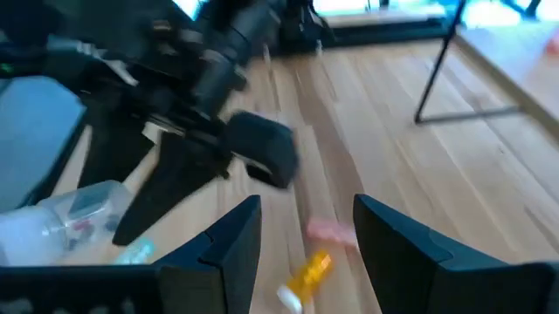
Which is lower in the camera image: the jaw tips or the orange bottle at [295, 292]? the orange bottle at [295, 292]
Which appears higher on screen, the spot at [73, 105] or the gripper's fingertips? the spot at [73, 105]
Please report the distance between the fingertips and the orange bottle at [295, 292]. 19.0cm
